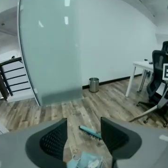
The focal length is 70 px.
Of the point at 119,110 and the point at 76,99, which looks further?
the point at 76,99

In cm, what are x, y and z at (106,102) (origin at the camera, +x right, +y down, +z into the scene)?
(44.2, 36.1, 133.0)

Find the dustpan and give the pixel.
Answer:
(87, 164)

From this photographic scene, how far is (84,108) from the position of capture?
3.951 feet

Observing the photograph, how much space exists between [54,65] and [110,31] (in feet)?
4.99

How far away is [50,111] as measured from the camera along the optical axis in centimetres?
114.5

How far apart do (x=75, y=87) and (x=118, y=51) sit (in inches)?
59.06

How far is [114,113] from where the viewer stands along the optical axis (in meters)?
1.07

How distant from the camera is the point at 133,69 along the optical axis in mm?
1147

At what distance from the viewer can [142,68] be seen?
0.97m

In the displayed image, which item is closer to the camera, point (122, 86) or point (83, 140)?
point (83, 140)

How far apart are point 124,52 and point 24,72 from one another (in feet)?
8.70

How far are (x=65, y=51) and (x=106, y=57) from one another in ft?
3.44

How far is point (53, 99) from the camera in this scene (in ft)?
4.22

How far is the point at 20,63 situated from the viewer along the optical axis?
3.958 ft

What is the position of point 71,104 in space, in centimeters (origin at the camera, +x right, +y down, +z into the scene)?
(-24.5, 39.1, 132.6)

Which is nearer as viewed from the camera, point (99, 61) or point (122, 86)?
point (99, 61)

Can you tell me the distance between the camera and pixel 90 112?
1.12 meters
